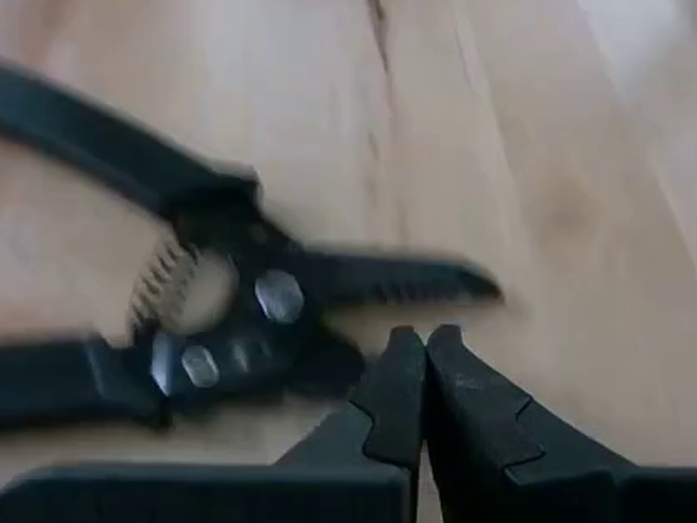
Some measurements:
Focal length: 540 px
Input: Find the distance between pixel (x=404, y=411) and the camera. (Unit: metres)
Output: 0.070 m
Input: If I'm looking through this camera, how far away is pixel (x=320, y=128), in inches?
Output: 6.1 in
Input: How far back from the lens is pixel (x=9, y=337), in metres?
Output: 0.115 m
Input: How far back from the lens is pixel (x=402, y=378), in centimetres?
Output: 8.1 cm
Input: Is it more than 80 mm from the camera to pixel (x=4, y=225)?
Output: yes
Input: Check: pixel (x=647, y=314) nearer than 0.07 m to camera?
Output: no
